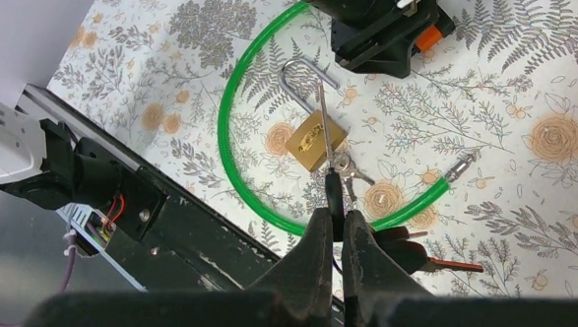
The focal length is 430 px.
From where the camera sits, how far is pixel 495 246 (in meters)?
0.365

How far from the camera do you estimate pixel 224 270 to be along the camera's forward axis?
503 mm

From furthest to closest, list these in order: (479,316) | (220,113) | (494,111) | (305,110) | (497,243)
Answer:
(220,113)
(305,110)
(494,111)
(497,243)
(479,316)

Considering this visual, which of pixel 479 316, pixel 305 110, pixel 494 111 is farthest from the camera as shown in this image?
pixel 305 110

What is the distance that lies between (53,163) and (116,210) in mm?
118

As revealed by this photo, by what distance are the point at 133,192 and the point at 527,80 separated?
19.31 inches

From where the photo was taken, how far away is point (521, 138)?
37.3cm

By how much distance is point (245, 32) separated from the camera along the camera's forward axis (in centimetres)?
57.0

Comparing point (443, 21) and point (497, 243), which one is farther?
point (443, 21)

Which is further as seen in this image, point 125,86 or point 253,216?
point 125,86

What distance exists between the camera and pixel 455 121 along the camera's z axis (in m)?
0.407

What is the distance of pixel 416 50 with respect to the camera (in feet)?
1.425

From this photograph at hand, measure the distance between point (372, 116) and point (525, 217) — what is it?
0.601ft

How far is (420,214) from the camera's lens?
40.5 centimetres

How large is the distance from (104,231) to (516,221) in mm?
517

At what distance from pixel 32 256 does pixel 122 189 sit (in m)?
0.204

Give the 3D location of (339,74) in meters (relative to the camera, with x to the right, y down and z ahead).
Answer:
(0.059, -0.102, 0.486)

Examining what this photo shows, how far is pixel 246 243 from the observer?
1.634 ft

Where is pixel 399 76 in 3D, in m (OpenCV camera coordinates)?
(0.113, -0.089, 0.426)

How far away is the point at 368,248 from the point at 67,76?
0.758 m

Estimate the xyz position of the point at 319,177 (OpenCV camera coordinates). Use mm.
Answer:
(35, 16, 469)

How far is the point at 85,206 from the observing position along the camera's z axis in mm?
645

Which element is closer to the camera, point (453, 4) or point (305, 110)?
point (453, 4)
